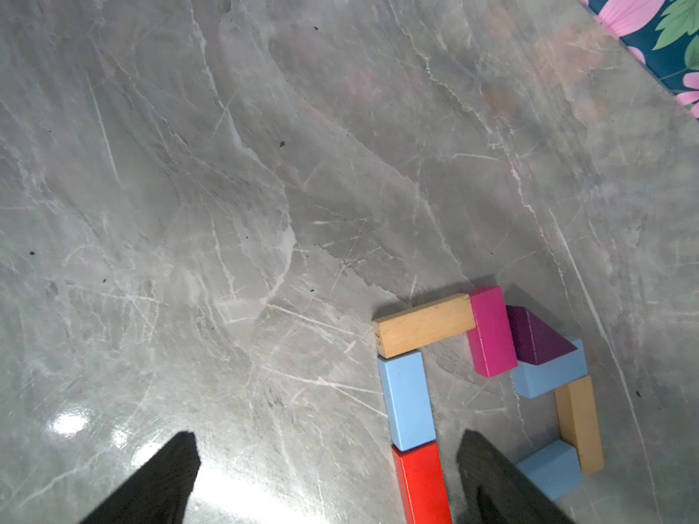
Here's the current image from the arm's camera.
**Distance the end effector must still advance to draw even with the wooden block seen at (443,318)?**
4.9 inches

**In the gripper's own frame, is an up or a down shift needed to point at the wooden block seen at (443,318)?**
down

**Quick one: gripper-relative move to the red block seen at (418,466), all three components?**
2.3 inches right, 4.8 inches down, 2.8 inches forward

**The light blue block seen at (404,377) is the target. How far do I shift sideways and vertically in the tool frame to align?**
1.9 inches right, 2.8 inches down

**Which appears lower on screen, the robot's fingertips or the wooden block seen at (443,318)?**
the robot's fingertips

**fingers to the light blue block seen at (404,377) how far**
5.1 inches

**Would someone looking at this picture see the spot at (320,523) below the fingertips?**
yes

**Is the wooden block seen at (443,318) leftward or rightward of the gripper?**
right

